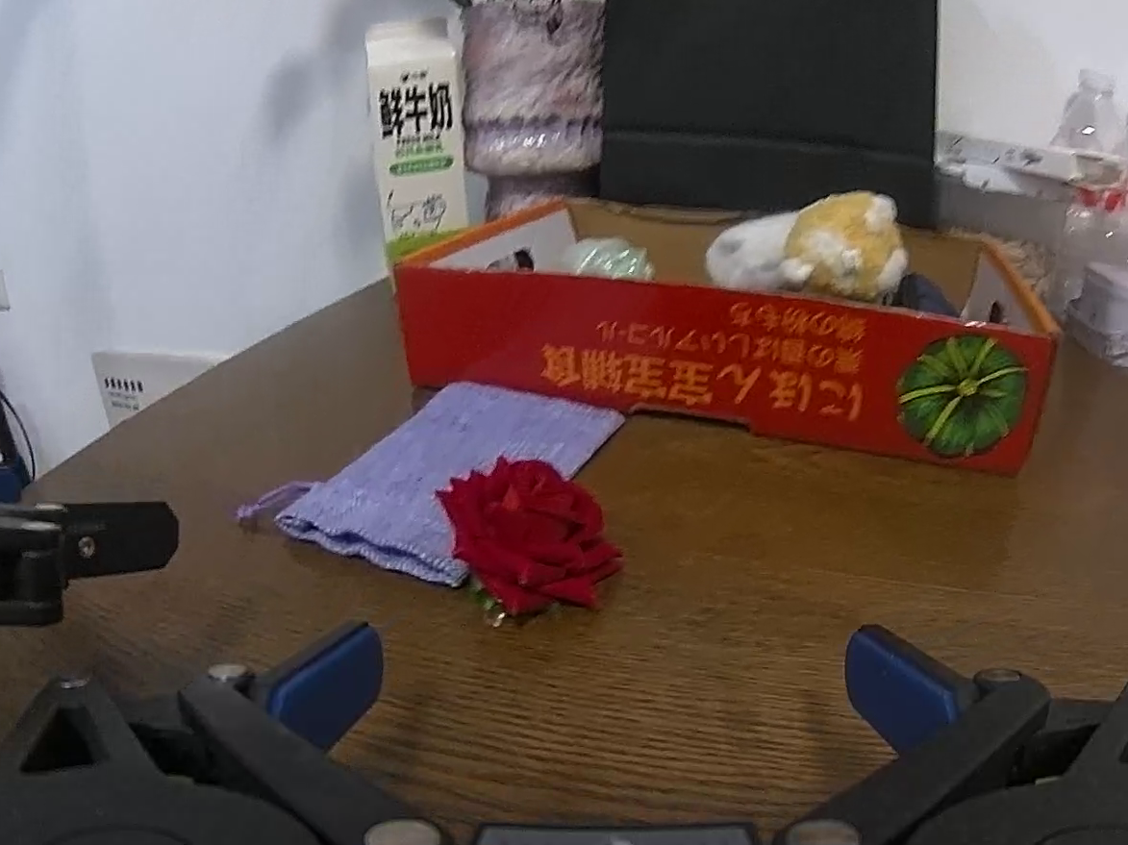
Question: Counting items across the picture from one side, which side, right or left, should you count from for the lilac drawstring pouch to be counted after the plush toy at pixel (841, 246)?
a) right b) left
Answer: a)

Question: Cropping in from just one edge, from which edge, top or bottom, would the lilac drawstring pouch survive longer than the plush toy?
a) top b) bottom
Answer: a)

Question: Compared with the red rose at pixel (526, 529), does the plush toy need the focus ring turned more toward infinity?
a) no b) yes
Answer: b)

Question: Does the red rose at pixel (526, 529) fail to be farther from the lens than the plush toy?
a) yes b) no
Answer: a)

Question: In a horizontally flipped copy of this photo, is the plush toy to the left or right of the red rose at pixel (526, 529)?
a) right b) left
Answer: b)

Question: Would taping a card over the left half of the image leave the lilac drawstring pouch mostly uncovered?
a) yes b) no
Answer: b)

